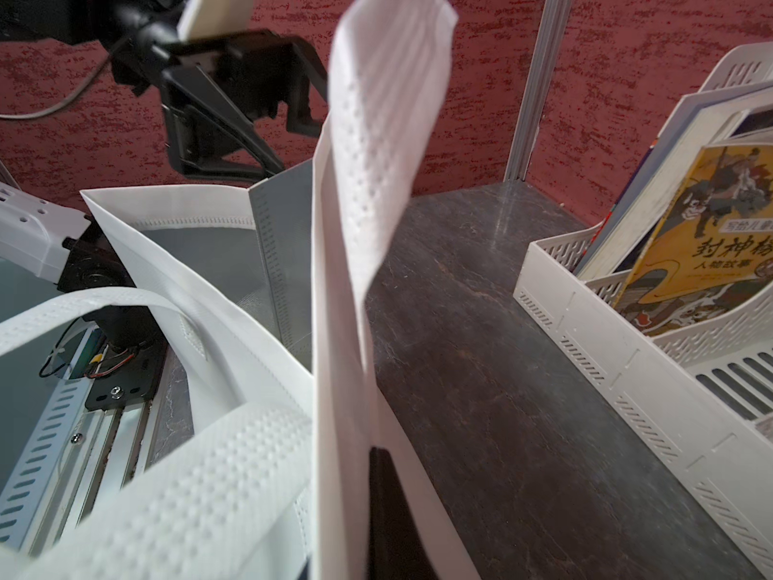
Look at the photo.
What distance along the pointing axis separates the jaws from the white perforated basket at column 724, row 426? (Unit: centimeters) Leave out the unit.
11.8

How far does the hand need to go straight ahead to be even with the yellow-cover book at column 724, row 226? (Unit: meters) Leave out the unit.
0.217

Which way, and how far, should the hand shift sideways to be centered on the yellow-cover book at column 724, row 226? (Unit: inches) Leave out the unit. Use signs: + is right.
+12.5

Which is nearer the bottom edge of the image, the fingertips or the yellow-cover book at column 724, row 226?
the fingertips

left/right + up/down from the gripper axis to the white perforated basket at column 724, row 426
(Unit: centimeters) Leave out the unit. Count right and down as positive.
+27.7, +11.5

